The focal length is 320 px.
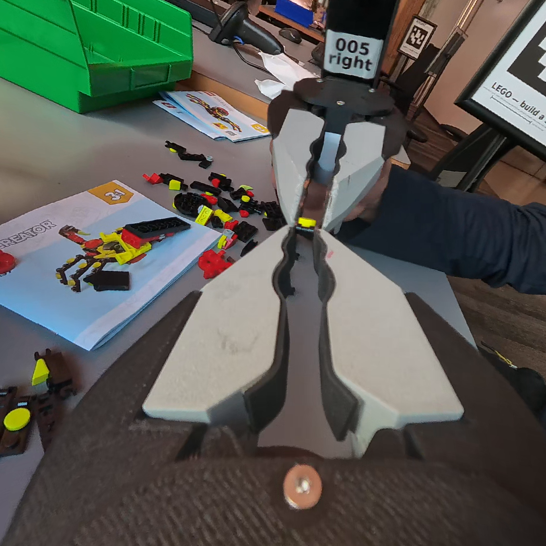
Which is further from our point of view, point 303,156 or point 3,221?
point 3,221

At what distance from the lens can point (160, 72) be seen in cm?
41.5

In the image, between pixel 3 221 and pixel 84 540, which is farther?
pixel 3 221

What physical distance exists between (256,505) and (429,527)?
0.03 m

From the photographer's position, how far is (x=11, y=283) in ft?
0.63

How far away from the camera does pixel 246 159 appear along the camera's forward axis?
40.9cm

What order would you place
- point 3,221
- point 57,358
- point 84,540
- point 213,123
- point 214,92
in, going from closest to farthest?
point 84,540 → point 57,358 → point 3,221 → point 213,123 → point 214,92

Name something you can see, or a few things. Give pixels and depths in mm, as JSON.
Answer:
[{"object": "green bin", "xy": [66, 12], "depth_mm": 291}, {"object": "instruction booklet", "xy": [79, 262], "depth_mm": 218}]

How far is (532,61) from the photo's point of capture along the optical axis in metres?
0.56

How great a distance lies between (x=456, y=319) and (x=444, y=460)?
0.957 feet

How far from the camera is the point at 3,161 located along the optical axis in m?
0.27

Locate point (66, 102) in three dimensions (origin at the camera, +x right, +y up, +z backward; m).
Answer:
(-0.207, 0.177, -0.351)

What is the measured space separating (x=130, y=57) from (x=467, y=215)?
0.51 m

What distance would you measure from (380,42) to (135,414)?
0.26 m

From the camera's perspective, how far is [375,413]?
6.4 cm

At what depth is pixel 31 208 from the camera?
24.2 centimetres

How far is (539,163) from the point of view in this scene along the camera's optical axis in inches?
164.43

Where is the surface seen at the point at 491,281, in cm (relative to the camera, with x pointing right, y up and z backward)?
(26.7, -0.9, -36.4)
